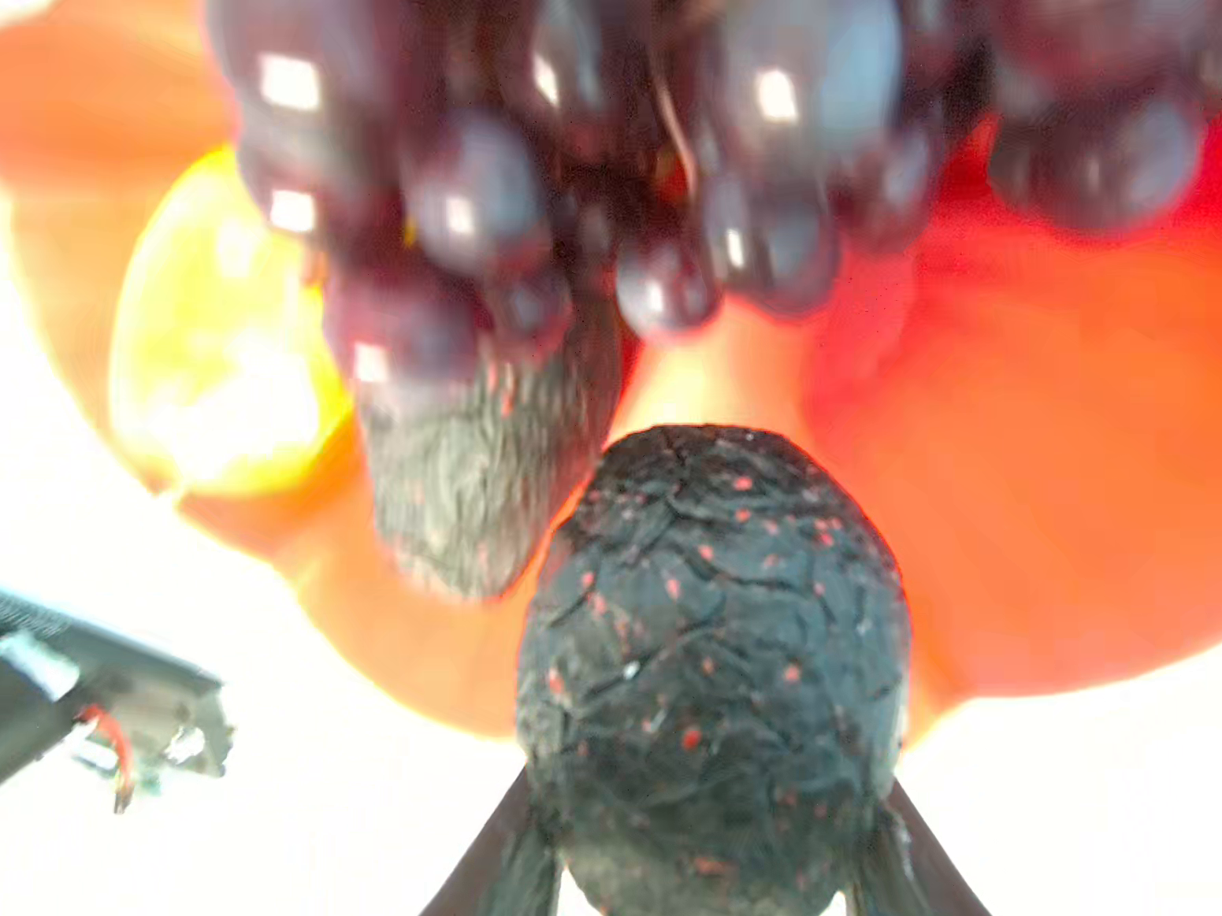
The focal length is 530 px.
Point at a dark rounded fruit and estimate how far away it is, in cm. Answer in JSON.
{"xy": [716, 644], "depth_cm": 6.4}
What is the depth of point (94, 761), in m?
0.298
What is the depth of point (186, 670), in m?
0.247
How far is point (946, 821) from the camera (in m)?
0.185
